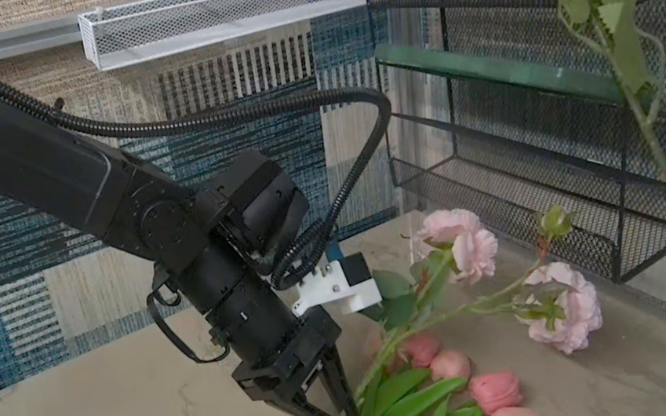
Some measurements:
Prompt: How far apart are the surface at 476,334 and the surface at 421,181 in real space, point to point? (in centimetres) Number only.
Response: 28.2

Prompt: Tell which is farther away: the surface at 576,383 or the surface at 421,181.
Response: surface at 421,181

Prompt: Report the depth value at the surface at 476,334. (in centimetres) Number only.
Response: 66.9

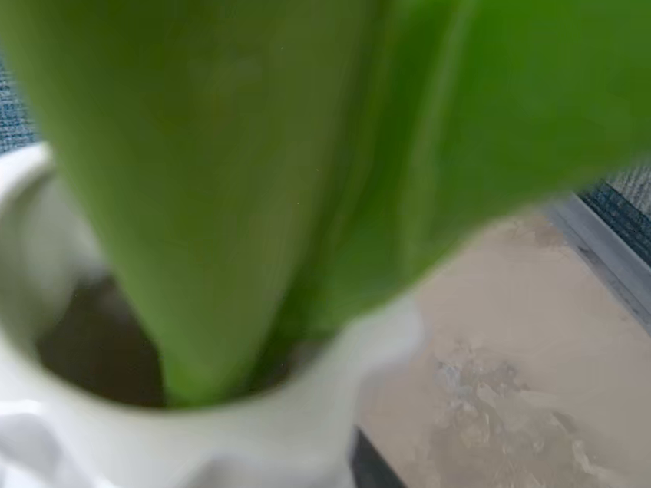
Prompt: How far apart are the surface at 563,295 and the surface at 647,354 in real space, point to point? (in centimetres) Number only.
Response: 4.8

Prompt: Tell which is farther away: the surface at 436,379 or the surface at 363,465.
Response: surface at 436,379

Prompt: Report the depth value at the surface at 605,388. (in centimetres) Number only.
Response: 36.3

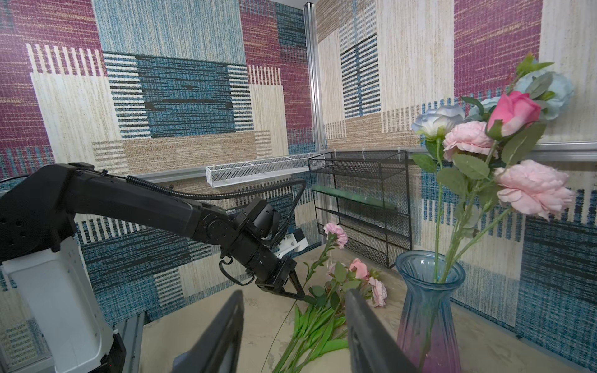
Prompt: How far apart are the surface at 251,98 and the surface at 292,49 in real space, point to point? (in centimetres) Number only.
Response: 26.7

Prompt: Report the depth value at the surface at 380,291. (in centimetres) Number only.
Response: 57.2

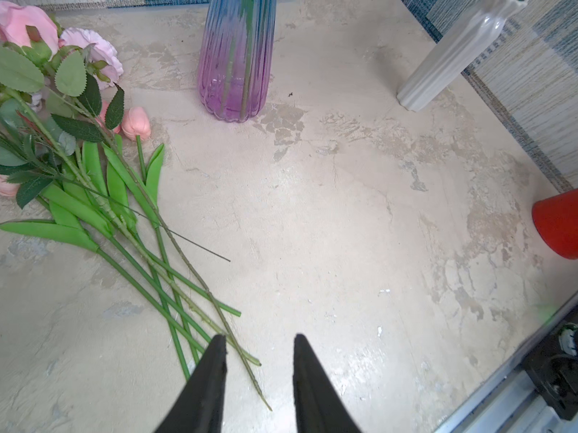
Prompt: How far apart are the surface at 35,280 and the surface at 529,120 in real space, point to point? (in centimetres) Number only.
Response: 92.3

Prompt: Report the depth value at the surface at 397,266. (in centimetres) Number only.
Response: 36.9

